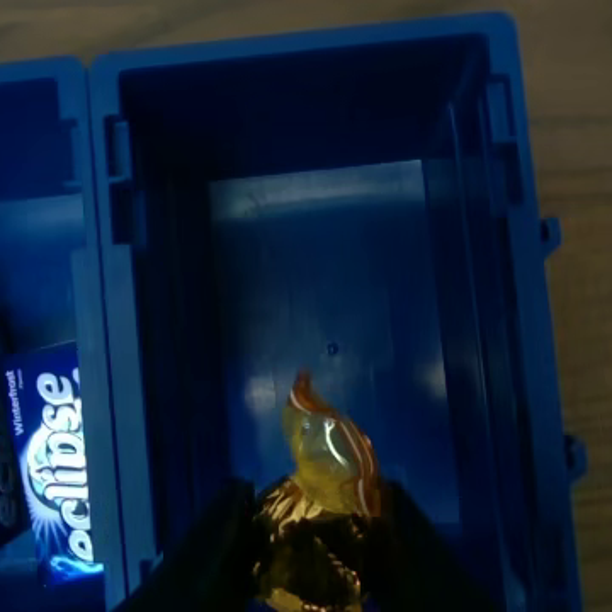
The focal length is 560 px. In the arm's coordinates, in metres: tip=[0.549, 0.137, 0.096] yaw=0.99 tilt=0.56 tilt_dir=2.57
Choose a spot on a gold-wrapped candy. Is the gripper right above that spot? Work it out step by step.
Gold-wrapped candy: pixel (327, 458)
Going straight down, the gripper lands at: (325, 482)
Gap right in the image ≈ 0.000 m
Gap up in the image ≈ 0.009 m
Image right, in the arm's axes = (cos(yaw), sin(yaw)) = (cos(0.99), sin(0.99)) = (0.549, 0.836)
Image up, in the arm's axes = (-sin(yaw), cos(yaw)) = (-0.836, 0.549)
Move = gap right * image right + gap up * image up = 0.000 * (0.549, 0.836) + 0.009 * (-0.836, 0.549) = (-0.008, 0.005) m
Goal = tip + move = (0.549, 0.137) + (-0.008, 0.005) = (0.541, 0.142) m
Distance to move = sqrt((-0.008)^2 + 0.005^2) = 0.009 m
Lined up (within 0.02 m)? 0.009 < 0.02, so yes
